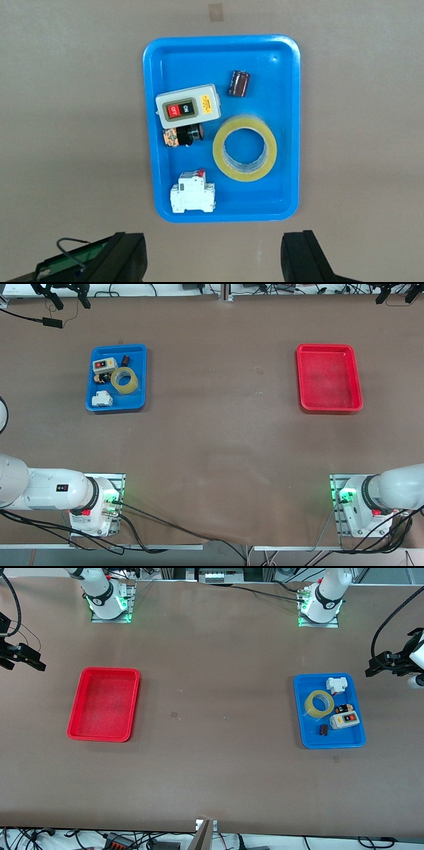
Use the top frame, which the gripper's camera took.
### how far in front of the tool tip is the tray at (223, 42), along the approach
It's 36.1 cm.

